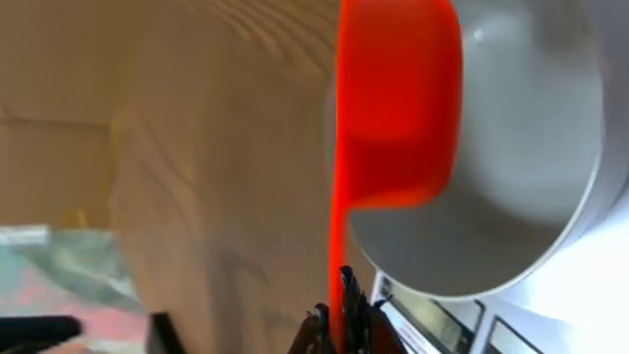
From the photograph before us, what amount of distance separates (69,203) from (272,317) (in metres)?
0.638

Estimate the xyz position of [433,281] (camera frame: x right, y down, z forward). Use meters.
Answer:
(0.043, 0.038, 0.178)

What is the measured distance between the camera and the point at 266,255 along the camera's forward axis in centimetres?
43.7

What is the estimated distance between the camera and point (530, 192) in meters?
0.181

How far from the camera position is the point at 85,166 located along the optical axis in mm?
900

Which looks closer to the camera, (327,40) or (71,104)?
(327,40)

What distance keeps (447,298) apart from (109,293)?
1011 millimetres

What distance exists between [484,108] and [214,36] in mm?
403

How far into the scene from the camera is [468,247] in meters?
0.189

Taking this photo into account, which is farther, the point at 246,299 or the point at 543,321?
the point at 246,299

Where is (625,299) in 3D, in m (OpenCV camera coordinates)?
(0.103, 0.041, 0.161)

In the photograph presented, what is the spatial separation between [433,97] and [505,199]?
107 mm

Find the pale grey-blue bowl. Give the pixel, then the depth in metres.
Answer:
[519,132], 0.185 metres

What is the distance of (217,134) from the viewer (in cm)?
52.6

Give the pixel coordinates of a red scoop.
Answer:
(393,85)

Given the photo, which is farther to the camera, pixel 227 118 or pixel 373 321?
pixel 227 118

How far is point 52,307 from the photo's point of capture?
39.02 inches

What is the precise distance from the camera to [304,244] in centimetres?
38.5

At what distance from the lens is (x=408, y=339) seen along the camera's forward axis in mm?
270
